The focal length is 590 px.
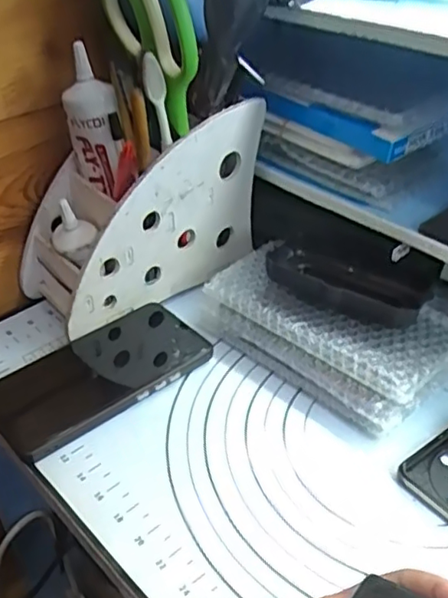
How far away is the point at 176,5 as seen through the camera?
353 mm

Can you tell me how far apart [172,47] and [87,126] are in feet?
0.251

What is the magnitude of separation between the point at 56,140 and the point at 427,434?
328 millimetres

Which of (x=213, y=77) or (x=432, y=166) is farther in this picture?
(x=432, y=166)

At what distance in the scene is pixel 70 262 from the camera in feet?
1.416

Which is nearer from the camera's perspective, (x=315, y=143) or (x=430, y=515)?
(x=430, y=515)

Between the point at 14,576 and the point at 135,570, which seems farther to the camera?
the point at 14,576

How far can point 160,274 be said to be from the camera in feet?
1.554

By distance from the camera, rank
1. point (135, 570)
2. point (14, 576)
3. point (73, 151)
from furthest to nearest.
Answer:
point (14, 576), point (73, 151), point (135, 570)

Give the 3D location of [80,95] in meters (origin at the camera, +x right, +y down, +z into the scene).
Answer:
(-0.096, -0.133, 0.406)

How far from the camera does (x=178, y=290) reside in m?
0.496

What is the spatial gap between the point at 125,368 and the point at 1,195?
0.552ft

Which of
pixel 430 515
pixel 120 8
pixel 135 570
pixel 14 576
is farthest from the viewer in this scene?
pixel 14 576

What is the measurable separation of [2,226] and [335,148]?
255 millimetres

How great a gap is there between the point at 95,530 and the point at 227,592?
0.084 meters

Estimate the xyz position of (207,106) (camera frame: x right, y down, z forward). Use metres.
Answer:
(-0.013, -0.129, 0.427)

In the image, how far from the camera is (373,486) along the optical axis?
36.3cm

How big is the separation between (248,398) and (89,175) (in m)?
0.200

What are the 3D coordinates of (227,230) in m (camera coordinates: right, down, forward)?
(0.001, -0.054, 0.498)

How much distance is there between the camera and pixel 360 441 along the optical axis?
1.274 ft

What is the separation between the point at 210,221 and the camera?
0.481 m

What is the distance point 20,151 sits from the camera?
42.6cm

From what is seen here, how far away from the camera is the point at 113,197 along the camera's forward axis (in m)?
0.425
